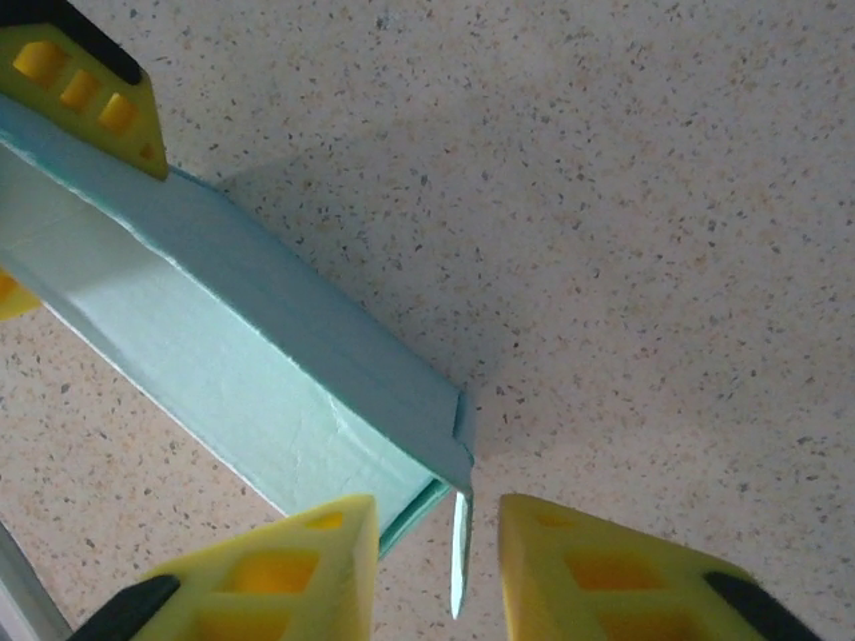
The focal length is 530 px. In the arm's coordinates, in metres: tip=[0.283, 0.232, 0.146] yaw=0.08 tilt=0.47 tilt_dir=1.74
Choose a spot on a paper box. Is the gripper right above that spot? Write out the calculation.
Paper box: pixel (267, 387)
Where the gripper would land: (450, 414)
Offset right in the image: about -0.047 m
Offset up in the image: about 0.019 m
Image right, in the arm's axes = (cos(yaw), sin(yaw)) = (cos(0.08), sin(0.08)) = (0.997, 0.080)
Image up, in the arm's axes = (-sin(yaw), cos(yaw)) = (-0.080, 0.997)
Move = offset right * image right + offset up * image up = -0.047 * (0.997, 0.080) + 0.019 * (-0.080, 0.997) = (-0.048, 0.015) m
Target = tip + move = (0.283, 0.232) + (-0.048, 0.015) = (0.235, 0.247) m
Length of the move = sqrt((-0.048)^2 + 0.015^2) = 0.050 m
Lined up (within 0.02 m)? 0.050 >= 0.02, so no
